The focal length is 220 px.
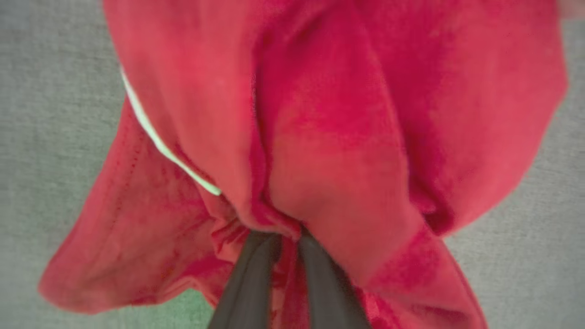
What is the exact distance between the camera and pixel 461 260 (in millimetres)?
123

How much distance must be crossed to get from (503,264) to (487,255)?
0.017 m

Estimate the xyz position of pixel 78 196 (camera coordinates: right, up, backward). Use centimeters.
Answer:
(-8.7, -0.9, -8.8)

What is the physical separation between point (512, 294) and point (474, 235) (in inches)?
2.58

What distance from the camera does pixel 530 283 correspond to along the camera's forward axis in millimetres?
140

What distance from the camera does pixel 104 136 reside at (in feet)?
0.280

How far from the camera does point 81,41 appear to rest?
0.256 feet

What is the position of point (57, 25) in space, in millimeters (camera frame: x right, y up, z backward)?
(-86, 55, -76)

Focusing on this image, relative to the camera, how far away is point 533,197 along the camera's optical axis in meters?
0.124

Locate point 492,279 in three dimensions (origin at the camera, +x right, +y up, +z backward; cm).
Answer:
(12.4, -6.5, -13.2)

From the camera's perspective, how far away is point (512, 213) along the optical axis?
12.3 centimetres

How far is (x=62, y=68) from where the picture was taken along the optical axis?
7.9 cm

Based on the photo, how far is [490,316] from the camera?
135 mm

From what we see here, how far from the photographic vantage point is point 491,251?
126 mm

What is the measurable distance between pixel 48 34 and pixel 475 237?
0.711ft
